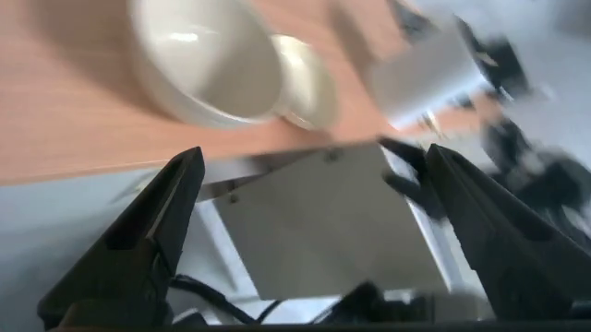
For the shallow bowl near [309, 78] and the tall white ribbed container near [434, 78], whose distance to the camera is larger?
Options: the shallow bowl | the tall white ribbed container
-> the tall white ribbed container
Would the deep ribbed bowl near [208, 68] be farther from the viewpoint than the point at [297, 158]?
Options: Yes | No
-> No
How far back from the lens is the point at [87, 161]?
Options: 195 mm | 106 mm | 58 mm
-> 195 mm
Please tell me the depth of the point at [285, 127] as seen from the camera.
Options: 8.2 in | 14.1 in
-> 14.1 in
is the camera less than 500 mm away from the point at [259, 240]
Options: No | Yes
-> No
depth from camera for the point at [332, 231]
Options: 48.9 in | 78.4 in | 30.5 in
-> 30.5 in
